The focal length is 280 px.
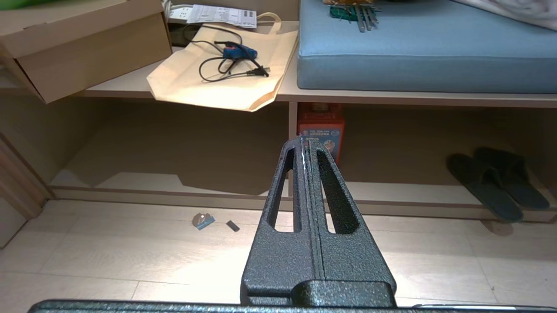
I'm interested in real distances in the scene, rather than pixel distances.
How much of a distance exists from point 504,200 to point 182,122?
1.113 m

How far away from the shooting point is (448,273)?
765 mm

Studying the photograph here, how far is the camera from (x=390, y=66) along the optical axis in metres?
0.602

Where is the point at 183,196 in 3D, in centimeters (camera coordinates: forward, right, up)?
(90.1, -30.2, -11.6)

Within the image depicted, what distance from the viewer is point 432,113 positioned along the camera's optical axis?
44.97 inches

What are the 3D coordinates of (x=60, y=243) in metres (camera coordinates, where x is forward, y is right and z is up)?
(0.849, -0.658, -0.253)

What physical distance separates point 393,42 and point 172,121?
854mm

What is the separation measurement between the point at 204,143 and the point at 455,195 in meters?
0.847

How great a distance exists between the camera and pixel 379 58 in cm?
59.5

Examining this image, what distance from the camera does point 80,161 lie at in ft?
3.264

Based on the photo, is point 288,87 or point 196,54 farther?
point 196,54

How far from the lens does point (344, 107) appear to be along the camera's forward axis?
1167mm

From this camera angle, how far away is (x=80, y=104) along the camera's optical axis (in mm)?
1031

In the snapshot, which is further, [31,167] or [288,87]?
[31,167]

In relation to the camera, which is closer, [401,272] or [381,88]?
[381,88]

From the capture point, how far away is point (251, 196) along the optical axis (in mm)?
879

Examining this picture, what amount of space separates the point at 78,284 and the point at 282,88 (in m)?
0.749

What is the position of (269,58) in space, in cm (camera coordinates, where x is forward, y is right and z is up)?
(77.1, -2.8, 27.5)

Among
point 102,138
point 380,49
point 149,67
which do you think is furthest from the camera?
point 102,138

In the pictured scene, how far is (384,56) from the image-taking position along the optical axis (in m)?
0.593

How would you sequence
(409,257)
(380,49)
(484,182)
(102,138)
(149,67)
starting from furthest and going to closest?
(102,138) > (484,182) > (409,257) > (149,67) > (380,49)

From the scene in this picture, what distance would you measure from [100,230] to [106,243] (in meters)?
0.059

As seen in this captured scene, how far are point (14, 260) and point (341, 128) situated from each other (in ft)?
3.329
